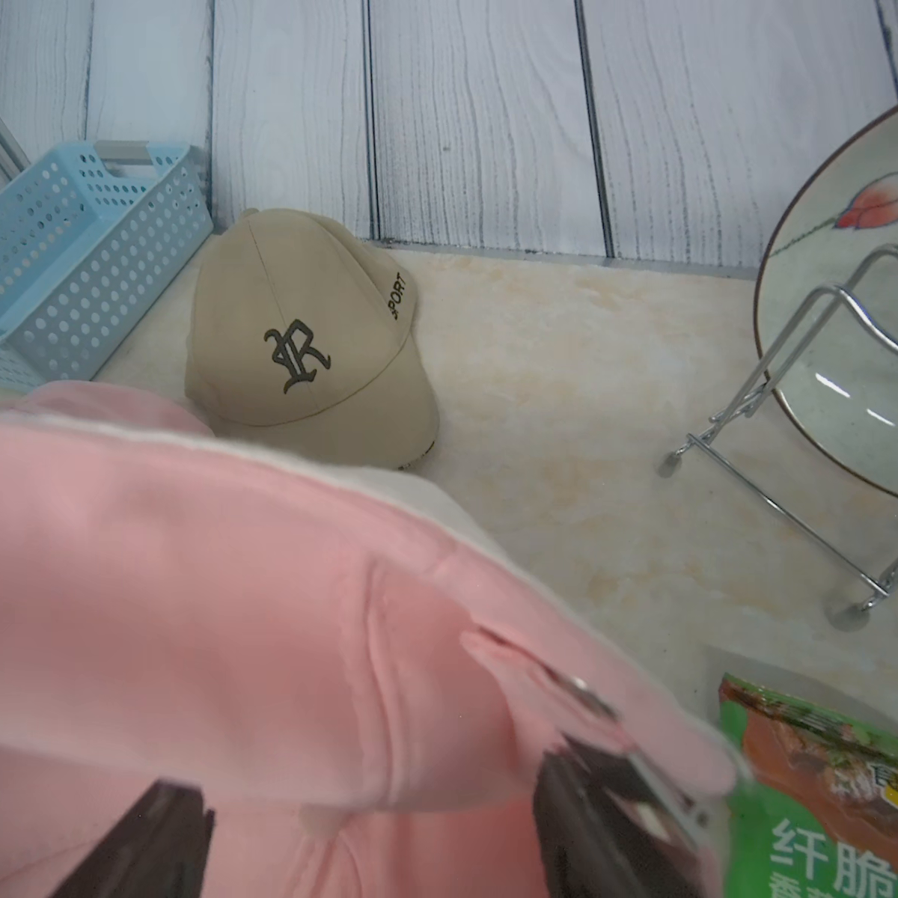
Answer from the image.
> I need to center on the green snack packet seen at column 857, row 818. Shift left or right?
right
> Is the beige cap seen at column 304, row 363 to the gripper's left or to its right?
left
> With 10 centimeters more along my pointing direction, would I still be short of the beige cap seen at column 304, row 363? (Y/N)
Y
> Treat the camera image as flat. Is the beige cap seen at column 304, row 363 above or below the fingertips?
above
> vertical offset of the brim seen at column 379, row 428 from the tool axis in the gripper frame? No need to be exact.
4 centimeters down
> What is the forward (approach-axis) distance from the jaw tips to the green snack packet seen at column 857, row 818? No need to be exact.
around 5 centimeters
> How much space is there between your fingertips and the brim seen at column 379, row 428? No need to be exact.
around 26 centimeters
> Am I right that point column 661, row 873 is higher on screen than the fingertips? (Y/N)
N
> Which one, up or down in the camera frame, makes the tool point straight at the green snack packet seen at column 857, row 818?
down
